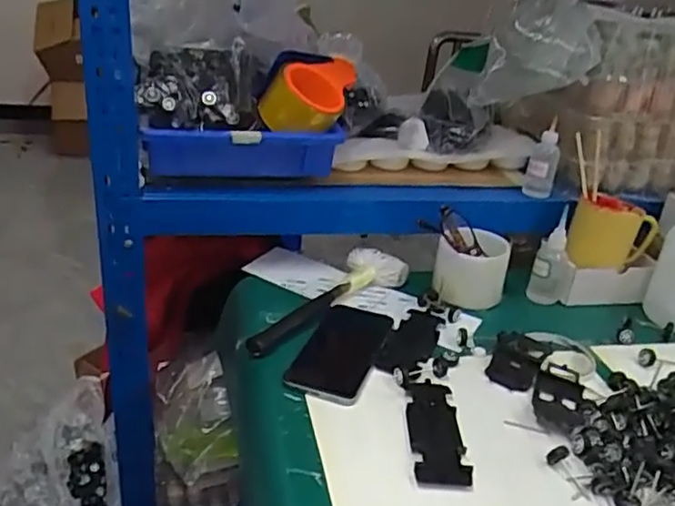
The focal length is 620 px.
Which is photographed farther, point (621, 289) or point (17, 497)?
point (17, 497)

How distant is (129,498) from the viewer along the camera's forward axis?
0.97 m

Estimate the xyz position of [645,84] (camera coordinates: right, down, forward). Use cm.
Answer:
(40.9, -22.4, 82.8)

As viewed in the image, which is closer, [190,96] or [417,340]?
[417,340]

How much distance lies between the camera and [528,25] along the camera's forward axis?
0.96 m

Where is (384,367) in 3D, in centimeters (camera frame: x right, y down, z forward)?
(4.8, 11.8, 64.4)

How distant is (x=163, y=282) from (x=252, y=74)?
34.2 cm

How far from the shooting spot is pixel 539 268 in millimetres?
800

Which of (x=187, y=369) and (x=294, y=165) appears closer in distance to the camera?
(x=294, y=165)

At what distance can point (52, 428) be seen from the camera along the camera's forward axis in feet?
4.04

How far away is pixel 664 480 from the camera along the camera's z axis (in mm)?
516

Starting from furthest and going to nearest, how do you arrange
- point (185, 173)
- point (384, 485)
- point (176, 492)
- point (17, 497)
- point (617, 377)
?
point (17, 497)
point (176, 492)
point (185, 173)
point (617, 377)
point (384, 485)

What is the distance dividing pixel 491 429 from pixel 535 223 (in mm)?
377

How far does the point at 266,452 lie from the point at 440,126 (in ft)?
1.78

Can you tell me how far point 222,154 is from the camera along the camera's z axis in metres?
0.73

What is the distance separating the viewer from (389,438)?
545mm

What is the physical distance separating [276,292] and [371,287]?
122mm

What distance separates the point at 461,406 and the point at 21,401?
1508 mm

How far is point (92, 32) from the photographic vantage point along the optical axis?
0.67 m

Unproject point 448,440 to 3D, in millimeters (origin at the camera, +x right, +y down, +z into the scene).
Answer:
(98, 164, 547)

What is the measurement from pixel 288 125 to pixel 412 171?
212 millimetres

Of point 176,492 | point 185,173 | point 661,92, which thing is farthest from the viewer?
point 176,492

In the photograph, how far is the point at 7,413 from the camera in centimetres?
167.4
